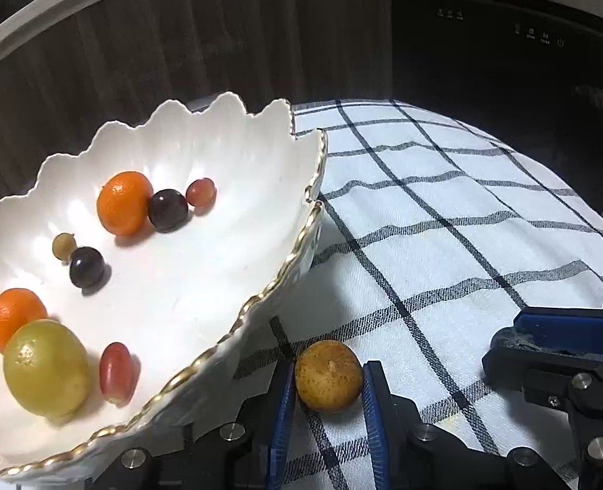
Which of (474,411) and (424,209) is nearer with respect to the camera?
(474,411)

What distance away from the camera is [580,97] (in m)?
0.311

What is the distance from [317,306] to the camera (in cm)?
16.4

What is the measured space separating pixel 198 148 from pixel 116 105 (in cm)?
52.9

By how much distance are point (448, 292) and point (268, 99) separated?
69.9cm

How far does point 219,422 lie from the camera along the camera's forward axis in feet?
0.411

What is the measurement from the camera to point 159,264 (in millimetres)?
196

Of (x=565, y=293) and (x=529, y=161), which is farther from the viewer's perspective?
(x=529, y=161)

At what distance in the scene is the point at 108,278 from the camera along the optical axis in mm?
195

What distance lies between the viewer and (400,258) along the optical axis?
177 mm

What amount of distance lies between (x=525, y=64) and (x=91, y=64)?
796 millimetres

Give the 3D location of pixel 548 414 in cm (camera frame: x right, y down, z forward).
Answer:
(10.5, 6.9, 9.8)

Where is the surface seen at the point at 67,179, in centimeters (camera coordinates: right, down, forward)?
(-20.8, -6.5, 23.7)

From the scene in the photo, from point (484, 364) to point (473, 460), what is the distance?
0.210 ft

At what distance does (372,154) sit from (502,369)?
0.202 metres

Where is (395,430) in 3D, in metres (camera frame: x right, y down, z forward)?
(0.025, 0.049, 0.075)

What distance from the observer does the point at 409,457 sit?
6.6cm

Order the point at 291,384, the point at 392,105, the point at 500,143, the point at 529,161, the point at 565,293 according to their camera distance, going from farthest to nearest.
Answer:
1. the point at 392,105
2. the point at 500,143
3. the point at 529,161
4. the point at 565,293
5. the point at 291,384

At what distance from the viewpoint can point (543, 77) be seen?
0.361m

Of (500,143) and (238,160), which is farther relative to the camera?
(500,143)

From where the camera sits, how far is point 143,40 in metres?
0.533

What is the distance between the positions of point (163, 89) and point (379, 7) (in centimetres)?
52.9

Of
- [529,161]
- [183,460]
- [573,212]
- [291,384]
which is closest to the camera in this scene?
[183,460]
